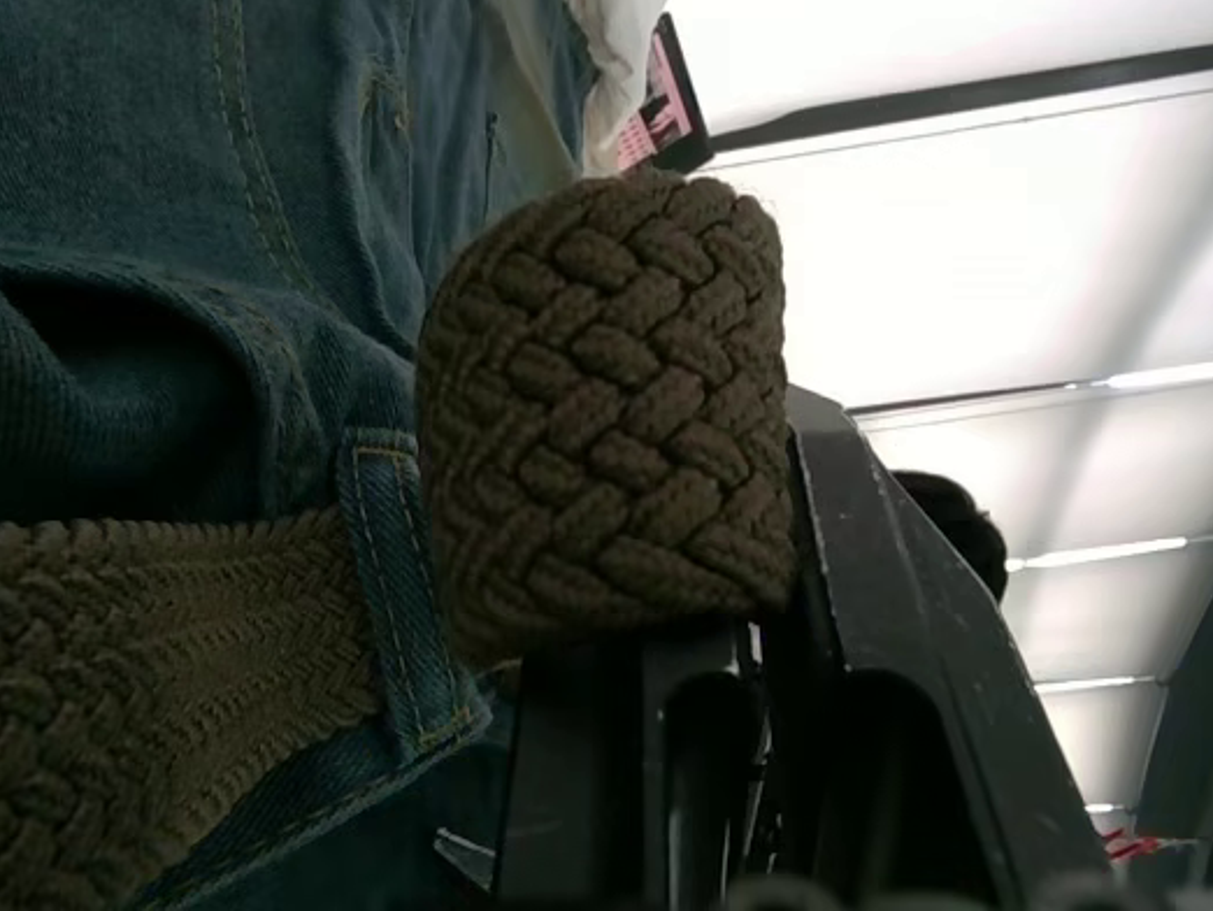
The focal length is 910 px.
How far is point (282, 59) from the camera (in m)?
0.196
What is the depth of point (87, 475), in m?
0.102
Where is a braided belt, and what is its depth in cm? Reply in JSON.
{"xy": [609, 400], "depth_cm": 6.6}
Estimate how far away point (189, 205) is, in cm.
15.8
